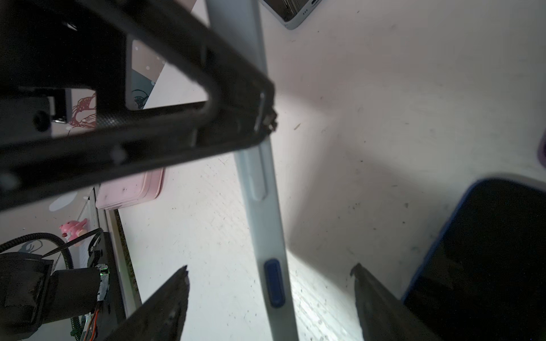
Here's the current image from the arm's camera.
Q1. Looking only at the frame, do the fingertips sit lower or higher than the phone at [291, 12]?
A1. lower

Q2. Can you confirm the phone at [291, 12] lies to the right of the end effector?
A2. yes

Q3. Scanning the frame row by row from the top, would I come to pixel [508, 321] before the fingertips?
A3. no

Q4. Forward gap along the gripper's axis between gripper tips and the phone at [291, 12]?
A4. roughly 8.2 inches

